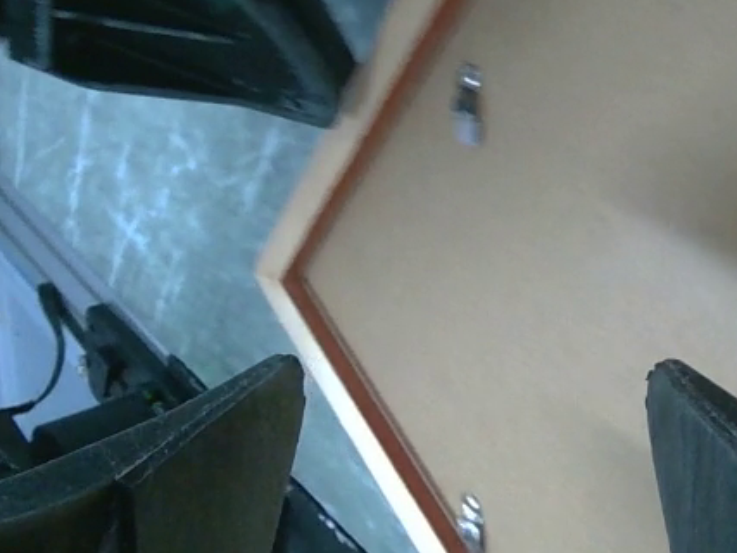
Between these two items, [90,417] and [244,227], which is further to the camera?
[90,417]

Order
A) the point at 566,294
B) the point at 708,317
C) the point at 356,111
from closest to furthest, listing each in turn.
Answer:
the point at 708,317 < the point at 566,294 < the point at 356,111

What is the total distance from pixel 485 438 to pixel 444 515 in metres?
0.04

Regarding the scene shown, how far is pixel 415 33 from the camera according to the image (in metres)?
0.22

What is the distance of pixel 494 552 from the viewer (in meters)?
0.25

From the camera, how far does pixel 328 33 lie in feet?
0.76

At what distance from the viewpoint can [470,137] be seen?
219 mm

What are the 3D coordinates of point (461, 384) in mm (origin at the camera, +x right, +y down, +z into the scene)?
(31, 36, 247)

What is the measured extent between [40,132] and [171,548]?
1.542 ft

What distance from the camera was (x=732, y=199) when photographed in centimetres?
16.1

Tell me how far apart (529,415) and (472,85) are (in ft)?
0.33

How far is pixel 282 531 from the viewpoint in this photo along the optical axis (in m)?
0.39

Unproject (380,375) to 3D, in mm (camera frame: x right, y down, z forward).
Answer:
(5, 37, 280)

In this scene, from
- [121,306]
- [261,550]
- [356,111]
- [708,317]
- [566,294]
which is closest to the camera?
[261,550]

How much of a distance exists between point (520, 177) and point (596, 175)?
0.084 ft

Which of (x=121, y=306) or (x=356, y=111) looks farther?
(x=121, y=306)

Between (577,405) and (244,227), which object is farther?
(244,227)

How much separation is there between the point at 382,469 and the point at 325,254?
0.08 m

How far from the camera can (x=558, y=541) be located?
0.23 metres

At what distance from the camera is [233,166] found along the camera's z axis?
345 mm

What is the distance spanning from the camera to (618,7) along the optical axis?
0.571 ft

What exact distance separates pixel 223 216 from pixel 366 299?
0.11 m

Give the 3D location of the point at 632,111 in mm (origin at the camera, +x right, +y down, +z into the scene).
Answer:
(65, -41, 177)
